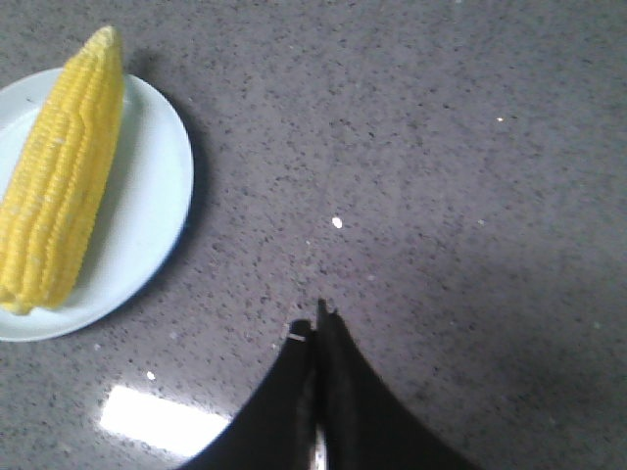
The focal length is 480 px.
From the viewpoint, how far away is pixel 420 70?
1.051 ft

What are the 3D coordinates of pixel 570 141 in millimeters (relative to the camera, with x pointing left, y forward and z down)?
(-156, 292, -49)

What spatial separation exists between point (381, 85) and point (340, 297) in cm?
14.3

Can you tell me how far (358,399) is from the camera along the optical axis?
78 millimetres

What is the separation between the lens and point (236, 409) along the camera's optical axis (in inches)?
10.59

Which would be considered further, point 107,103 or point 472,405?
point 107,103

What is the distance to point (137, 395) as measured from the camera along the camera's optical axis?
278 millimetres

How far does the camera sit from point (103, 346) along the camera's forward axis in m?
0.289

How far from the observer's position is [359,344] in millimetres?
271

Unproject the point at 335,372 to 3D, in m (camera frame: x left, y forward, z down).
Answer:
(-0.004, 0.087, 0.027)

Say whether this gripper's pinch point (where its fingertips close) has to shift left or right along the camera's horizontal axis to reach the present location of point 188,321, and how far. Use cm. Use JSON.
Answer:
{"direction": "left", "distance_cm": 7.6}

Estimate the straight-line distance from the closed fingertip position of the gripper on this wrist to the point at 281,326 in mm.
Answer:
166

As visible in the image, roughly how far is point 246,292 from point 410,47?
196mm

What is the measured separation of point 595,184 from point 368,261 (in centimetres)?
13.8

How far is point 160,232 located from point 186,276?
1.24 inches

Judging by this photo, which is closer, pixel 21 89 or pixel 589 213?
pixel 589 213

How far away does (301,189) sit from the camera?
30.5 centimetres

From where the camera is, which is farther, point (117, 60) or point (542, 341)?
point (117, 60)

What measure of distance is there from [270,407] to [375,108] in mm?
266

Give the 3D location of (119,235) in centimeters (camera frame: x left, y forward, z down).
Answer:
(12.2, 30.8, 0.8)

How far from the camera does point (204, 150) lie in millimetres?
323

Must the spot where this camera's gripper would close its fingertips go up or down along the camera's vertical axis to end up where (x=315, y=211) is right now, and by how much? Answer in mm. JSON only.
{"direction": "up", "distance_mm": 39}

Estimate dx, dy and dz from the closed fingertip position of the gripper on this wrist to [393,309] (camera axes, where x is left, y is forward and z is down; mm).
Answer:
(-44, 158, 17)

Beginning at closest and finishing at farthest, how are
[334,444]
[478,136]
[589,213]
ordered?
[334,444]
[589,213]
[478,136]

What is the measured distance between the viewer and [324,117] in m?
0.319

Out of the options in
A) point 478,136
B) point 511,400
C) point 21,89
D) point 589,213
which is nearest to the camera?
point 511,400
